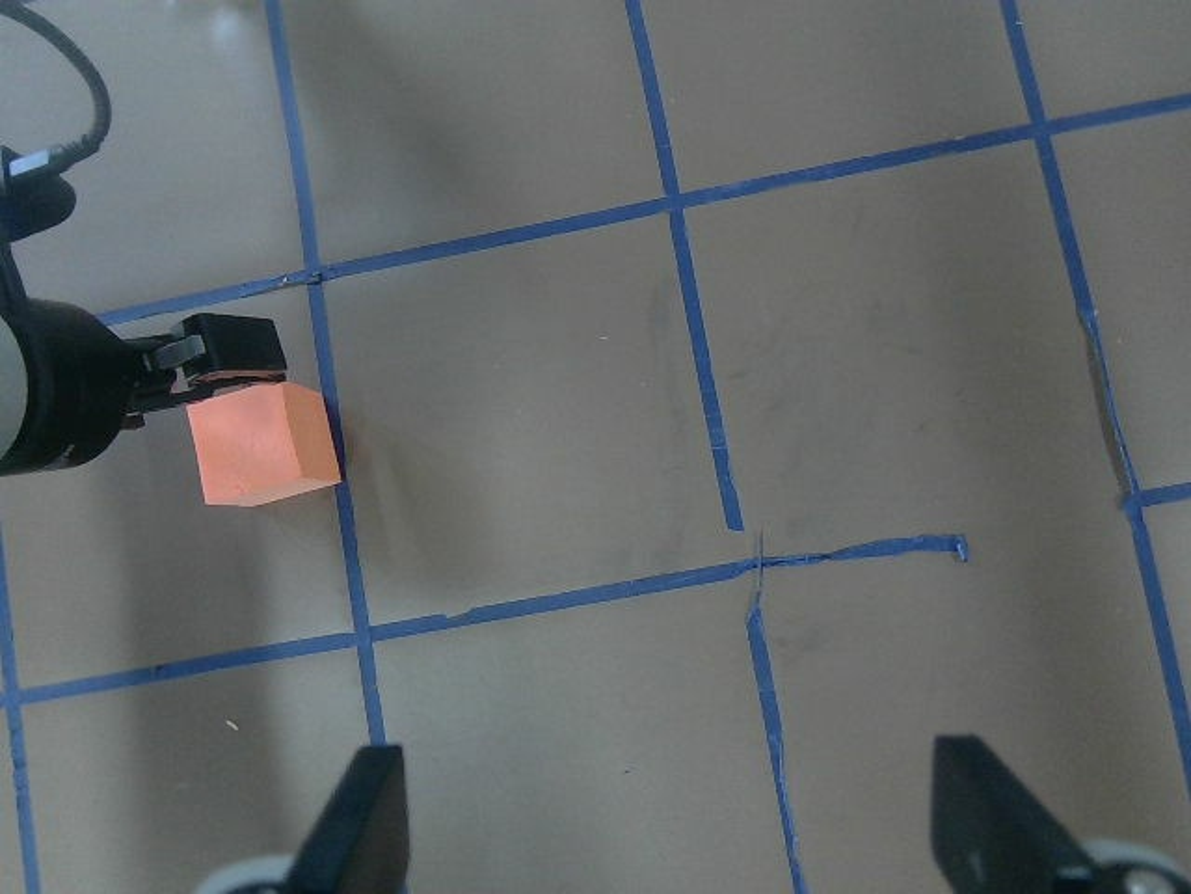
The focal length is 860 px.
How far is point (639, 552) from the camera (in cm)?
53.2
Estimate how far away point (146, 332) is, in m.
0.569
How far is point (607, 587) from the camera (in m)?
0.531
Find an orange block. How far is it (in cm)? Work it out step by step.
Location: (263, 436)
Opposite edges: (198, 458), (328, 429)
Size in the image = sqrt((328 - 198)^2 + (458 - 429)^2) = 133 px
True size: about 7.6 cm
Distance = focal length * true size / size in the image = 860 * 7.6 / 133 = 49.1 cm
